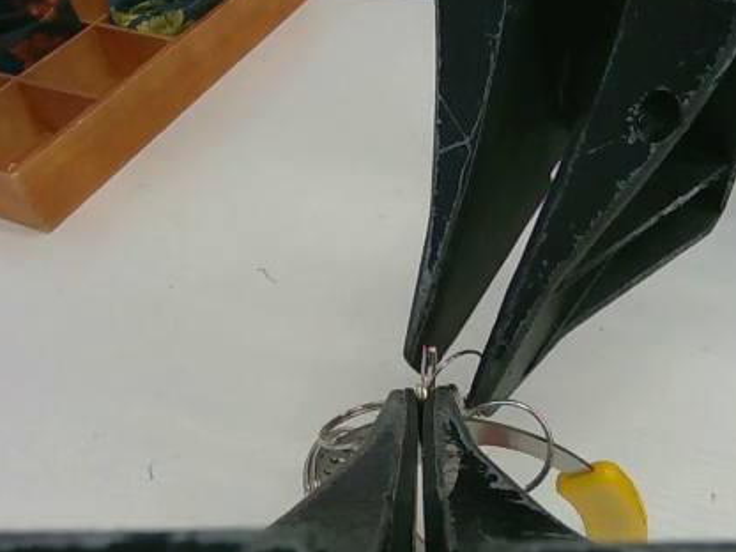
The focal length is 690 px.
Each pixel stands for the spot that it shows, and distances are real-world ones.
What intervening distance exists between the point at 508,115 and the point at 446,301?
44 mm

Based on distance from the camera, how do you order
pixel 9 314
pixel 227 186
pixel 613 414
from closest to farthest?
1. pixel 613 414
2. pixel 9 314
3. pixel 227 186

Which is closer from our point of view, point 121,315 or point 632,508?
point 632,508

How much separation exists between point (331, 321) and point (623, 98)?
0.293m

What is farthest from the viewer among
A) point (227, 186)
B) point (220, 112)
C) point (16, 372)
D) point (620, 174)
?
point (220, 112)

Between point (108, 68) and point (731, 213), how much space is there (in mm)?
489

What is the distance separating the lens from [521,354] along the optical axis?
149 millimetres

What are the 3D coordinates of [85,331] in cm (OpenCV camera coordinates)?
(-16.3, 3.3, 41.5)

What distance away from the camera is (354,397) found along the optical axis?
0.356 metres

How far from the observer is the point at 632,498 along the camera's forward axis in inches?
6.28

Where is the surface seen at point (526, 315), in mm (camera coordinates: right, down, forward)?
(33, 8, 141)

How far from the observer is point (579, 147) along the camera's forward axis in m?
0.123

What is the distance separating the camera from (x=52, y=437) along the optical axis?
1.199 feet

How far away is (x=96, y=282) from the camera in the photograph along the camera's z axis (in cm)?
44.3

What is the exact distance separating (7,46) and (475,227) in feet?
1.669

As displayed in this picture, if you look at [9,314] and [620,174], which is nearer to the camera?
[620,174]

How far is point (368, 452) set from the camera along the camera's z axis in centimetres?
10.5

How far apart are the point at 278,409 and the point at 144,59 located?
0.346 metres

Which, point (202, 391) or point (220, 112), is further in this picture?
point (220, 112)

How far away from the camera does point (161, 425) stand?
1.187ft

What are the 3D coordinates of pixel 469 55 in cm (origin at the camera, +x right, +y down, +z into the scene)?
(1.9, -4.2, 13.2)

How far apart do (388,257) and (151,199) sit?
18.1cm

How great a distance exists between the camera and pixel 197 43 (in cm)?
55.9
